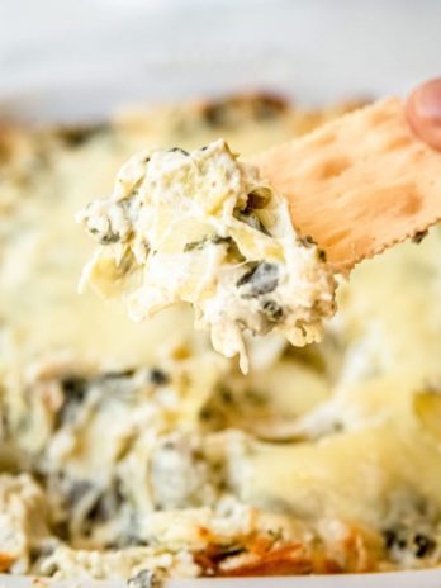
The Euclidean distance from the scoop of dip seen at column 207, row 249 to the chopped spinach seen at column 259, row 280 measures 1.5 cm.
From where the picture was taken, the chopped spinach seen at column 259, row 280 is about 37.2 cm away.
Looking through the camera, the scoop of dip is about 37.6 cm away.
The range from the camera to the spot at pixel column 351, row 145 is 42.6 cm.
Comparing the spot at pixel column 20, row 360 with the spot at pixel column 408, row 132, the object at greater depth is the spot at pixel column 20, row 360.
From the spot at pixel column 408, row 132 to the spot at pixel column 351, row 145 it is 1.8 cm.
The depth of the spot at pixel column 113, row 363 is 49.7 cm.
